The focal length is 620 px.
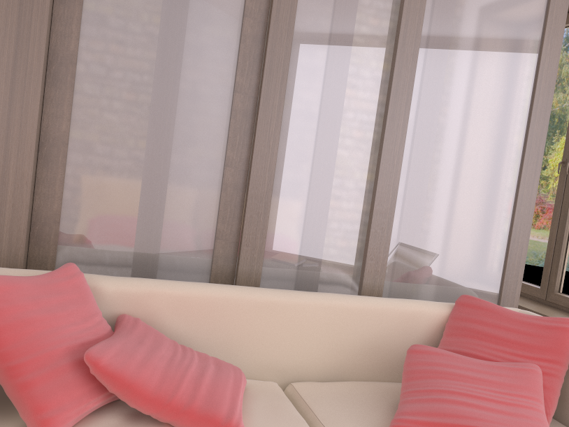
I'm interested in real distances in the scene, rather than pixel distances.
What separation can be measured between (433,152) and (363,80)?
435mm

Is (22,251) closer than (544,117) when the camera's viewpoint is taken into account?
Yes

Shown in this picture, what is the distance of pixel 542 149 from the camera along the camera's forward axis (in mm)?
2814

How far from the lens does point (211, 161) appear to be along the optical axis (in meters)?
2.53

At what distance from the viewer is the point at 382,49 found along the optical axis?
2.63 meters

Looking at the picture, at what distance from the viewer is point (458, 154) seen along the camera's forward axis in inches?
107

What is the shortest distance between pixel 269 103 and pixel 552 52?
1326mm

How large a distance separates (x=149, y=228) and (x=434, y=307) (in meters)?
1.19

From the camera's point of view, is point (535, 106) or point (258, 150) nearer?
point (258, 150)

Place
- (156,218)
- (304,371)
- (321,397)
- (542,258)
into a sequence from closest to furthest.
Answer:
(321,397)
(304,371)
(156,218)
(542,258)

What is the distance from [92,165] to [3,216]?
14.6 inches

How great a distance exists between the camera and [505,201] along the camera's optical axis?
2.80 m

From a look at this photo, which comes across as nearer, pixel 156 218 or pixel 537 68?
pixel 156 218

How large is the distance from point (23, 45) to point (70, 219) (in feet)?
2.11

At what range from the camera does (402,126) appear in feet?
8.59

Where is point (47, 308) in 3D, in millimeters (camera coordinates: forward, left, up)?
(1799, 681, -274)

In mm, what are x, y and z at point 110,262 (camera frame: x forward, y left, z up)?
(2460, 684, -194)

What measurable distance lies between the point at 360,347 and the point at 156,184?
3.37 feet

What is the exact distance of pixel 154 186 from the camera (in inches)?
97.5

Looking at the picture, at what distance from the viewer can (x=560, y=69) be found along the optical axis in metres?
4.86

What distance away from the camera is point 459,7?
265 cm

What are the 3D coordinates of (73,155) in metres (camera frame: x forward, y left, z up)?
(2.39, 0.80, 0.22)

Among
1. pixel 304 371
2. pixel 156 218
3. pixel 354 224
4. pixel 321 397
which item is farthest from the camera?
pixel 354 224
